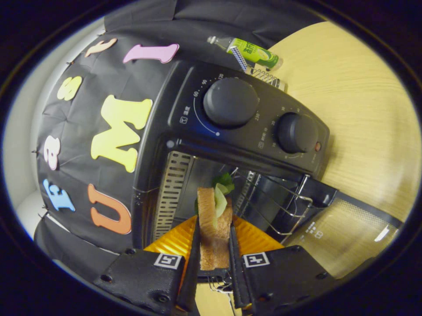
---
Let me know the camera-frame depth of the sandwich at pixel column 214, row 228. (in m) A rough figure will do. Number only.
0.11

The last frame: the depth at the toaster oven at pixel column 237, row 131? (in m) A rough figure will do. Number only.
0.09

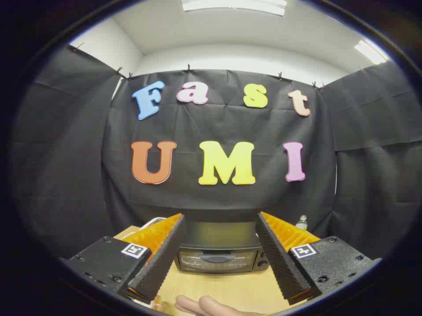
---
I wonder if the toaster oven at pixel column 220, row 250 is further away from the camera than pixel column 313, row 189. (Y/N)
N

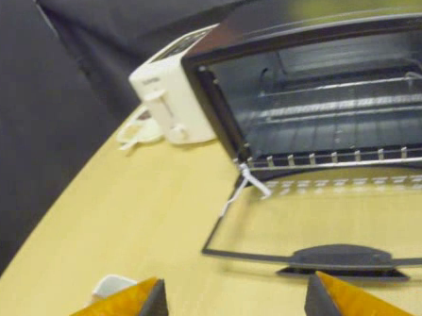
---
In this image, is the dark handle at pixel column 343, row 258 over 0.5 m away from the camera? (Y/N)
N

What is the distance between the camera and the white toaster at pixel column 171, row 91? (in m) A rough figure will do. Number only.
0.43

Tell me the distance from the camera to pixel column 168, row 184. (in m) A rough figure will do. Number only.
0.43

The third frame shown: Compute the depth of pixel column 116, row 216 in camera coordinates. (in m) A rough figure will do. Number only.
0.42

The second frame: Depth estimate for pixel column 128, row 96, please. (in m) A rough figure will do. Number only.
0.88

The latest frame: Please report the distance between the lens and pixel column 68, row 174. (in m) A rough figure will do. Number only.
0.78

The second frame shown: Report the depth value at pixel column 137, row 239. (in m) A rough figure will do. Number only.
0.08

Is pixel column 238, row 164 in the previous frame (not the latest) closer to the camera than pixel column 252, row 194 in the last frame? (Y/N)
N

